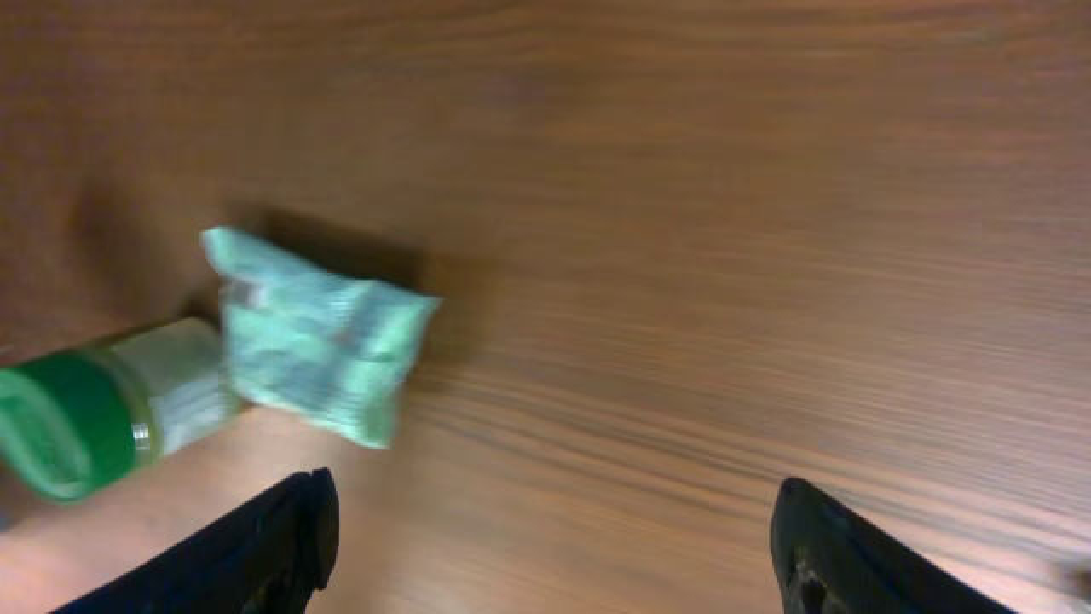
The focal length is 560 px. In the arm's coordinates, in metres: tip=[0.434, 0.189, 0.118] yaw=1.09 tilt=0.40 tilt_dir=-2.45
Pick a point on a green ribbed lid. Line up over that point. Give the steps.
Green ribbed lid: pixel (65, 427)
Where the gripper would land: (663, 315)
Offset right in the picture ≈ -0.234 m
Offset up in the picture ≈ -0.055 m
Picture right, in the arm's axes = (cos(yaw), sin(yaw)) = (cos(1.09), sin(1.09)) = (0.462, 0.887)
Picture up, in the arm's axes = (-sin(yaw), cos(yaw)) = (-0.887, 0.462)
Move = offset right · picture right + offset up · picture up = -0.234 · (0.462, 0.887) + (-0.055) · (-0.887, 0.462) = (-0.059, -0.233) m
Goal = tip + move = (0.434, 0.189) + (-0.059, -0.233) = (0.375, -0.044) m
Distance to move = √((-0.059)² + (-0.233)²) = 0.240 m
Already lined up (within 0.02 m)? 0.240 ≥ 0.02, so no
